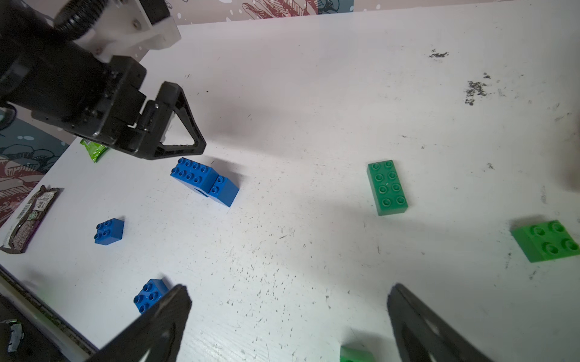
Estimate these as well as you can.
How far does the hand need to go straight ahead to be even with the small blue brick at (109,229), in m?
0.201
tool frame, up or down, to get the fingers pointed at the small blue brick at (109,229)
down
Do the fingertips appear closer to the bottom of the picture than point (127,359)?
no
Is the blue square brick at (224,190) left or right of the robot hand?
left
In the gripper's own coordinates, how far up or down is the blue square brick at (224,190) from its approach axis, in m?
down: 0.061
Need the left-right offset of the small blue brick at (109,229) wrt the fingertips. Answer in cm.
left: 29.8
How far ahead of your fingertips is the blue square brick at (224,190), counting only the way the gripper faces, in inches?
7.9
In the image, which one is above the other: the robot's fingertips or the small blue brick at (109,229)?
the small blue brick at (109,229)
